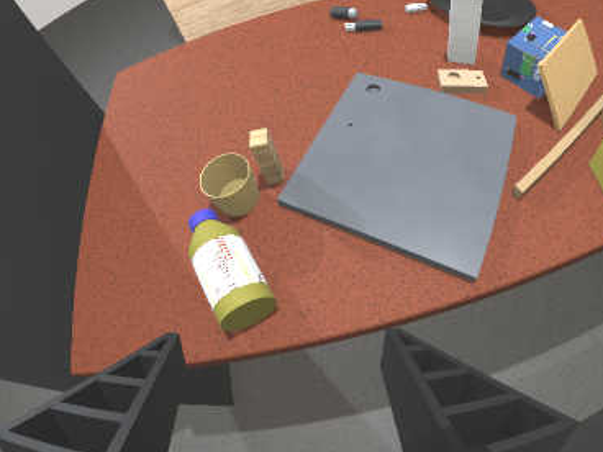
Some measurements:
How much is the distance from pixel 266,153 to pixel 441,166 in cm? 18cm
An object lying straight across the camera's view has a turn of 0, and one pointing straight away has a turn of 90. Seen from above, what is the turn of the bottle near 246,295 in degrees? 60°
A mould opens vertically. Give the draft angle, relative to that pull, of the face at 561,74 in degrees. 36°
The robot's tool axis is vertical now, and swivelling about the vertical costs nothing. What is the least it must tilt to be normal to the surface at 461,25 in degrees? 90°
